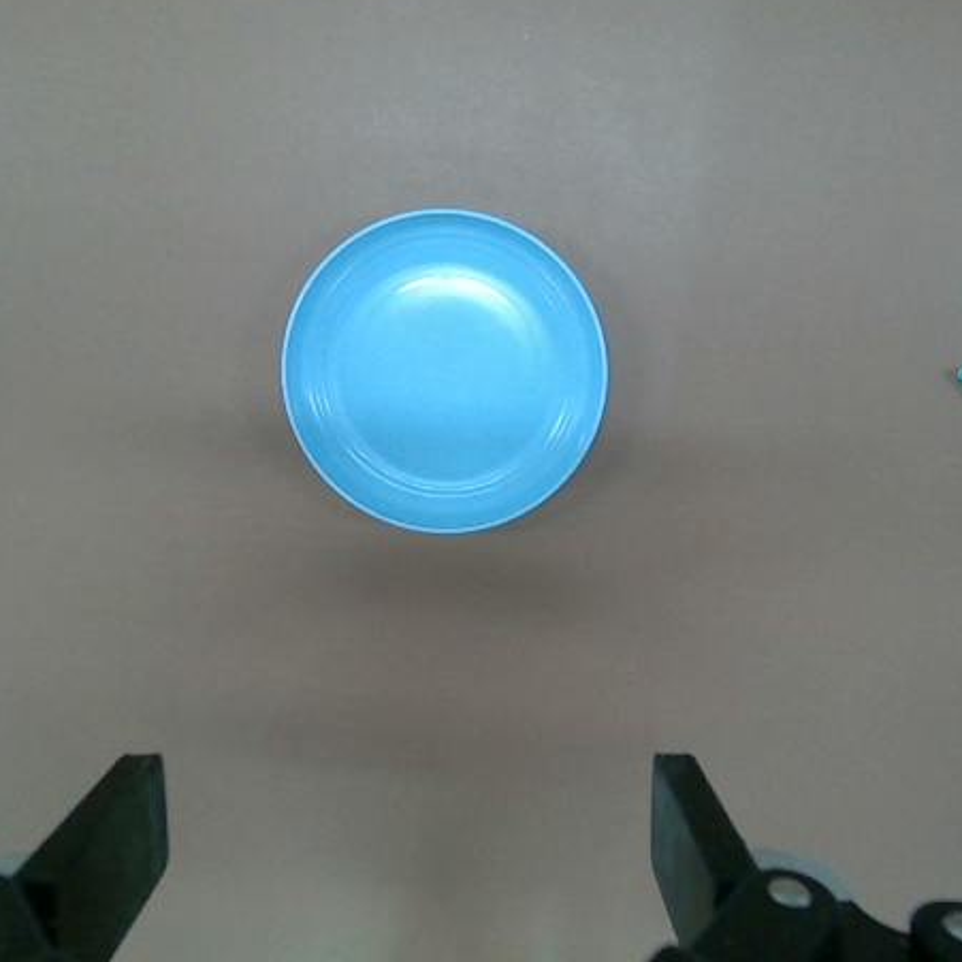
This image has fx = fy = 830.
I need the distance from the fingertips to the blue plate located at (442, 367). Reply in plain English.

373 mm from the fingertips.

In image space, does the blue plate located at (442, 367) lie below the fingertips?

No.

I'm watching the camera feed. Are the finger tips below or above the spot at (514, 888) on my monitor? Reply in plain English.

The finger tips appear above the spot at (514, 888) in the picture.

